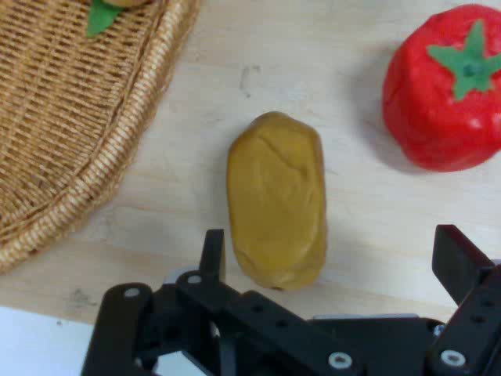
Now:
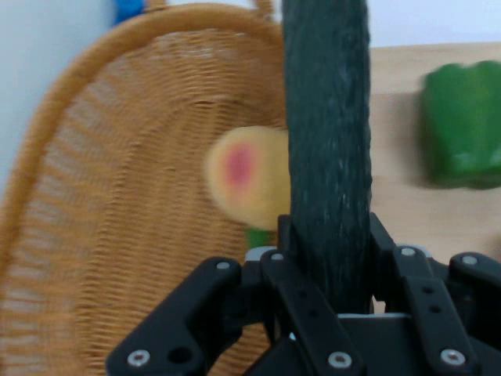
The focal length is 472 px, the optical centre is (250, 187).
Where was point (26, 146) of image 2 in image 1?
out of view
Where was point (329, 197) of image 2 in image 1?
out of view
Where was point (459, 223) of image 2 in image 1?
[351, 25]
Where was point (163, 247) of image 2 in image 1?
out of view
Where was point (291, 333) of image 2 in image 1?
on the gripper
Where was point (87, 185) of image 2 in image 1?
out of view
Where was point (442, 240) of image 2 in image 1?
[329, 41]
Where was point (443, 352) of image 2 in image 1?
on the gripper
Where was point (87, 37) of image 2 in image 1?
out of view
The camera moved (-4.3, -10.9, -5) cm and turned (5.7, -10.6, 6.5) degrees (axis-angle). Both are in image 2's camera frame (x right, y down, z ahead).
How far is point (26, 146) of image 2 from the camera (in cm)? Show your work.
Same point in image 1: out of view, so can't triangulate
Depth by eye ~ 38.2 cm
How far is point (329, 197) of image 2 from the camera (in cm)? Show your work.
Same point in image 1: out of view, so can't triangulate
Depth by eye ~ 15.5 cm
